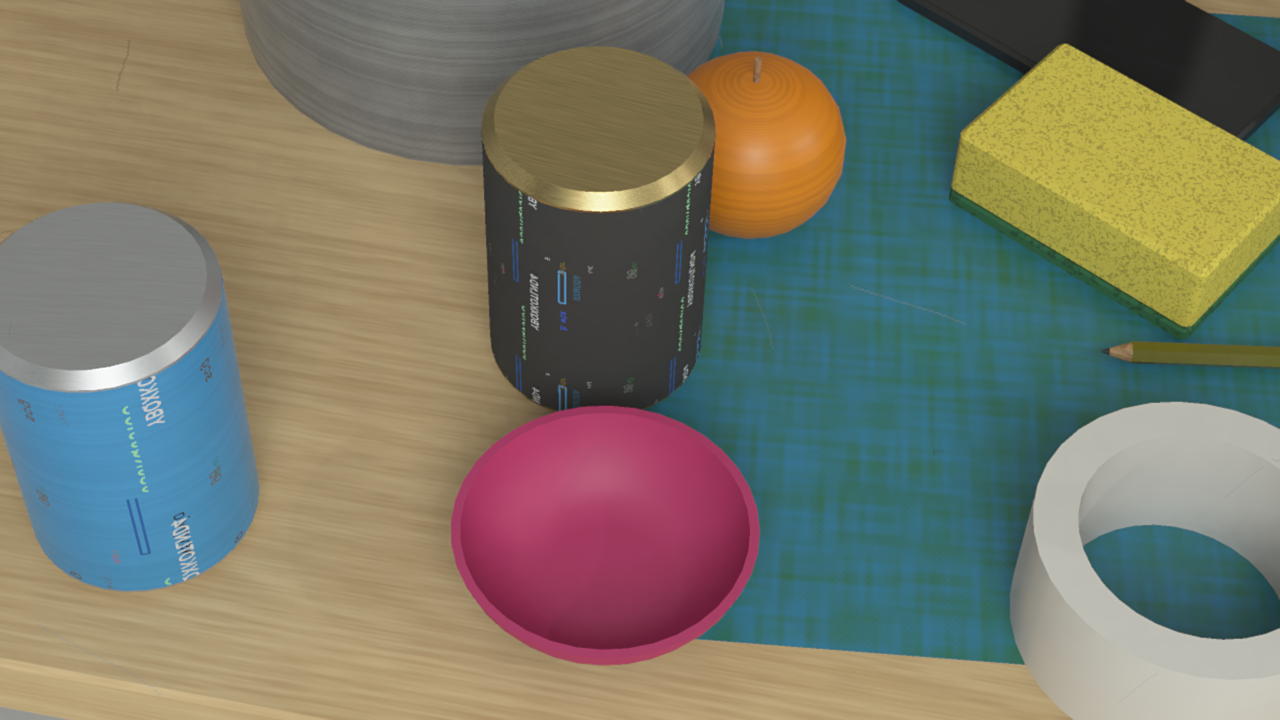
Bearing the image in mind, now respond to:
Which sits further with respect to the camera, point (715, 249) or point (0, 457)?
point (715, 249)

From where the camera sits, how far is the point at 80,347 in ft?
2.086

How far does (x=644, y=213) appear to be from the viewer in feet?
2.248

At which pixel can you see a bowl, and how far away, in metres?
(605, 534), 0.728 metres

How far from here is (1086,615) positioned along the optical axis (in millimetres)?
659

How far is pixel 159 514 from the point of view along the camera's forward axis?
2.237 ft

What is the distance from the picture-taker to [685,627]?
0.696 metres

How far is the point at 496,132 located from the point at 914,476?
0.185 meters

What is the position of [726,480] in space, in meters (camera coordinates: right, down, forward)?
(0.028, 0.039, 0.716)

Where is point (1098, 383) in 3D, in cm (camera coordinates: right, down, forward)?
(16.0, 0.8, 77.9)

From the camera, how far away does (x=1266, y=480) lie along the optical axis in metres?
0.704

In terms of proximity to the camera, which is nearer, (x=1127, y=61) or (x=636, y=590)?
(x=636, y=590)

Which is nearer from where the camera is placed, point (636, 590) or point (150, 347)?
point (150, 347)

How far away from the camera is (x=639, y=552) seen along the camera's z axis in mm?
723

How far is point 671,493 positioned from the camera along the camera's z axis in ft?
2.398

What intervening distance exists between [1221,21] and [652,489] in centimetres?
32.9

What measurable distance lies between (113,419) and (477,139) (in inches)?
9.06

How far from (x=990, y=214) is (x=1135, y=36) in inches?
4.63
